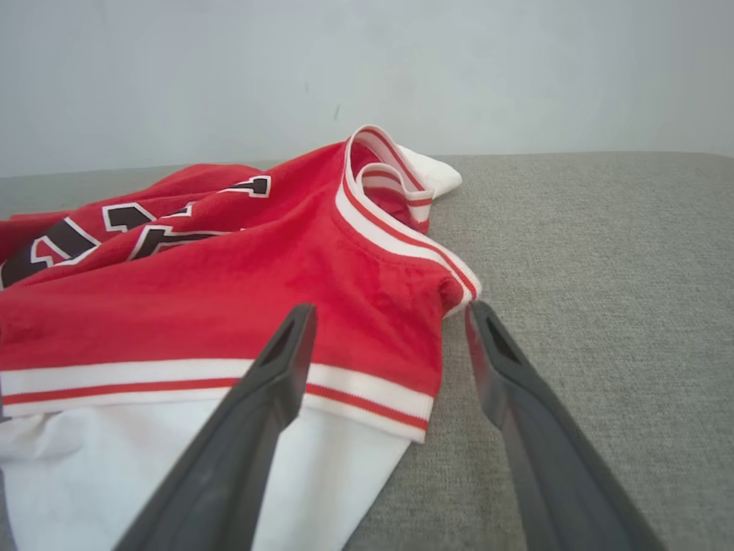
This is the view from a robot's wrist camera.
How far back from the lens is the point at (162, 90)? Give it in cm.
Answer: Somewhere near 50 centimeters.
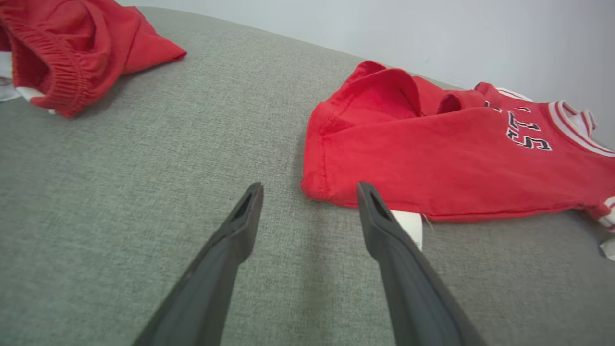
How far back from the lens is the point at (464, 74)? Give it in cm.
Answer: Somewhere near 58 centimeters.
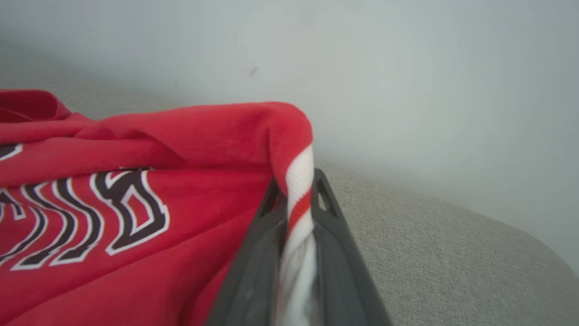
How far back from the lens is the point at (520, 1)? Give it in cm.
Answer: Somewhere near 25 centimeters.
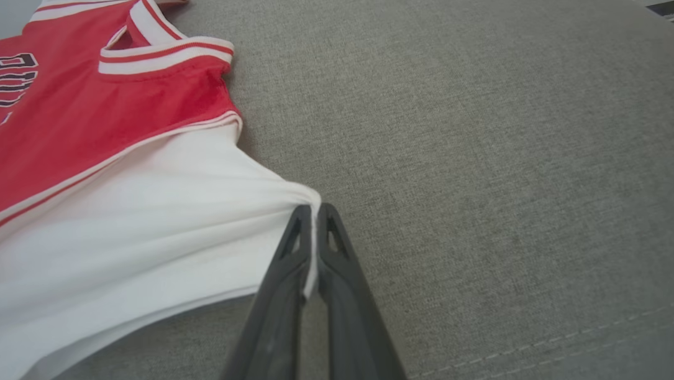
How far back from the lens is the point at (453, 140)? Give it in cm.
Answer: Somewhere near 15 centimeters.
